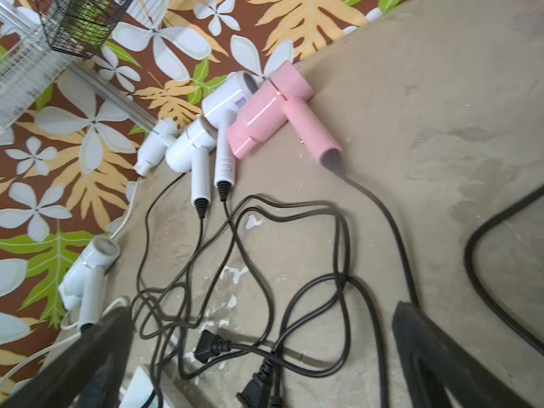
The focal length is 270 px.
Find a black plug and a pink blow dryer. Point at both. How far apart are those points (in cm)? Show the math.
Black plug: at (210, 347), depth ≈ 28.4 cm
Pink blow dryer: at (276, 103), depth ≈ 41.0 cm
Gap in the image plane ≈ 28.1 cm
Depth gap = 41.0 - 28.4 = 12.6 cm
Straight-line distance = sqrt(gap in the image plane^2 + depth gap^2) = sqrt(28.1^2 + 12.6^2) = 30.8 cm
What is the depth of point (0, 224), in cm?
63.3
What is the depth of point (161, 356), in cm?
32.6
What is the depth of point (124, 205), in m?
0.85
